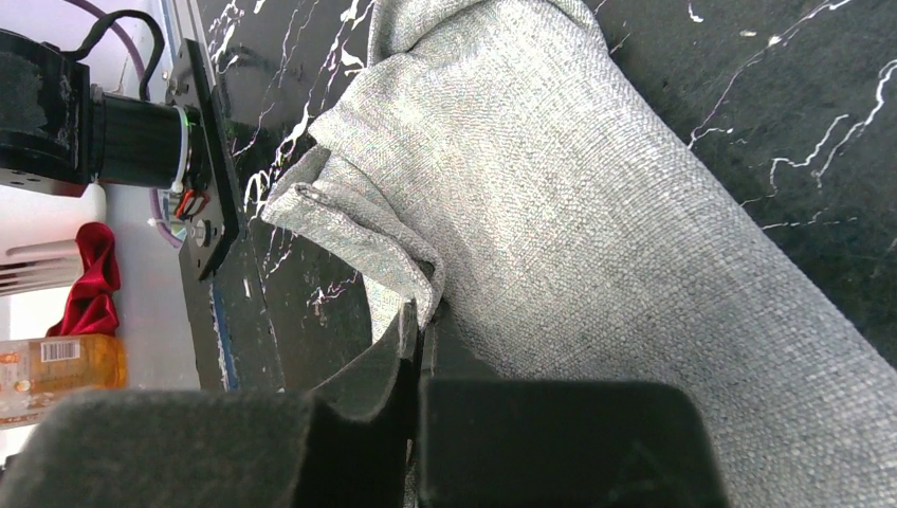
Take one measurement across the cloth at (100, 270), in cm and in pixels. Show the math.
Physical size ≈ 13.5 cm
Edges: (81, 334), (112, 231)
Apparent size = √((112 − 81)² + (334 − 231)²) = 108 px
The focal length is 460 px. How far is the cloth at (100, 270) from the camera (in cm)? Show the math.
Distance = focal length × physical size / apparent size = 460 × 13.5 / 108 = 57.5 cm
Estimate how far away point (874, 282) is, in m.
0.081
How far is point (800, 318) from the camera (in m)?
0.080
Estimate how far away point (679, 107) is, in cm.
10.5
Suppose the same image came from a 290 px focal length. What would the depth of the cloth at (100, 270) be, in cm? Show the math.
Distance = focal length × physical size / apparent size = 290 × 13.5 / 108 = 36.2 cm
